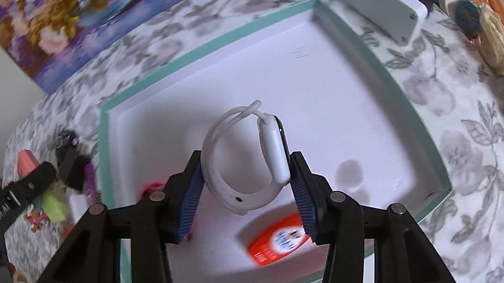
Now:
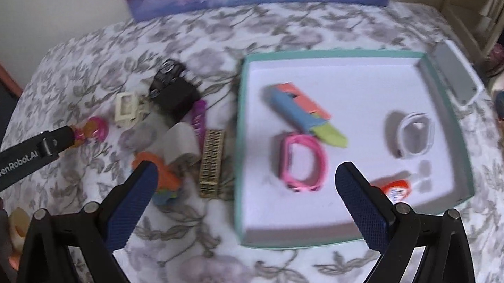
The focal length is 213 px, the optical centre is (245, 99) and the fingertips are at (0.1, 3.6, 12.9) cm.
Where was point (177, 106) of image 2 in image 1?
[70, 178]
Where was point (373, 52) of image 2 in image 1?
[240, 31]
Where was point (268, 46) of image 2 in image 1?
[129, 82]
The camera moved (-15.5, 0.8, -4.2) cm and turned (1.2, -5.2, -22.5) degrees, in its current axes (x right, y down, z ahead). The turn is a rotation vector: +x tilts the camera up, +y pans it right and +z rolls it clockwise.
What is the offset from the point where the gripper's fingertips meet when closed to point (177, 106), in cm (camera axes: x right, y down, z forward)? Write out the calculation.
Same point in image 1: (70, 178)
Lens distortion: too large to triangulate
Depth ≈ 26.5 cm
Right of the camera ≈ -8.7 cm
Down from the camera ≈ 1.0 cm
Offset = (right, down, depth) - fingertips = (-8.7, 1.0, 26.5) - (0.1, 3.6, 12.9) = (-8.8, -2.6, 13.6) cm
Between the fingers? no
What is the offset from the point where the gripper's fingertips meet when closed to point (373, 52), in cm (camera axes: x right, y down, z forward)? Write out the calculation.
Same point in image 1: (240, 31)
Lens distortion: too large to triangulate
Depth ≈ 26.4 cm
Right of the camera ≈ 18.7 cm
Down from the camera ≈ -6.8 cm
Offset = (right, down, depth) - fingertips = (18.7, -6.8, 26.4) - (0.1, 3.6, 12.9) = (18.6, -10.4, 13.5) cm
Between the fingers? no
